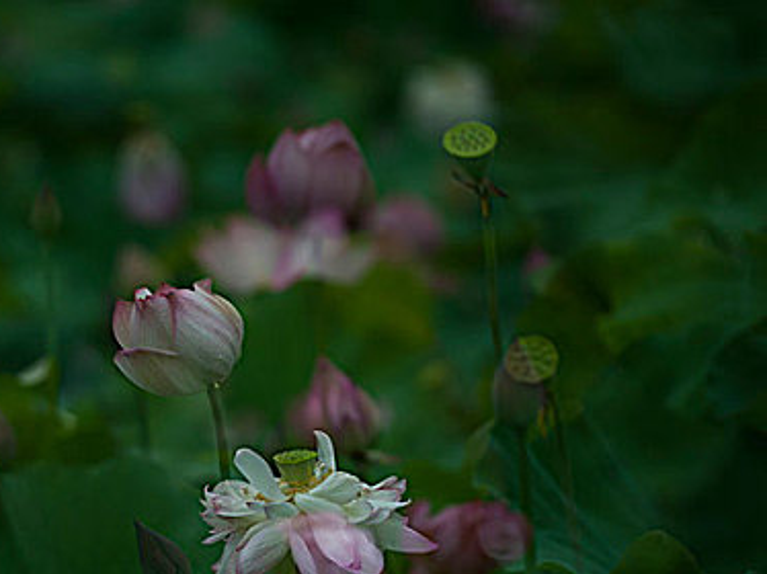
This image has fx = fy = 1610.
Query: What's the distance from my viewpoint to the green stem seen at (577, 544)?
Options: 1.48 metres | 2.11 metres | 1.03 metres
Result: 1.48 metres
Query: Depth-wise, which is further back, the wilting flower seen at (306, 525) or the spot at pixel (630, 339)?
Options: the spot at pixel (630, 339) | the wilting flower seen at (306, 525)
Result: the spot at pixel (630, 339)
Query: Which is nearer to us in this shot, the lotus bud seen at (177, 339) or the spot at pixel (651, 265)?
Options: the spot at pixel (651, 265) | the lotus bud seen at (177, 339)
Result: the lotus bud seen at (177, 339)
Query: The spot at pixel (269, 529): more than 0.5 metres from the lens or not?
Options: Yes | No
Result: Yes
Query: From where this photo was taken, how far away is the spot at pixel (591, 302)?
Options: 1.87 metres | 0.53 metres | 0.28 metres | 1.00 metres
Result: 1.87 metres
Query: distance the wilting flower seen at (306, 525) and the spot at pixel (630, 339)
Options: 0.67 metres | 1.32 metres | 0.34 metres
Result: 0.67 metres
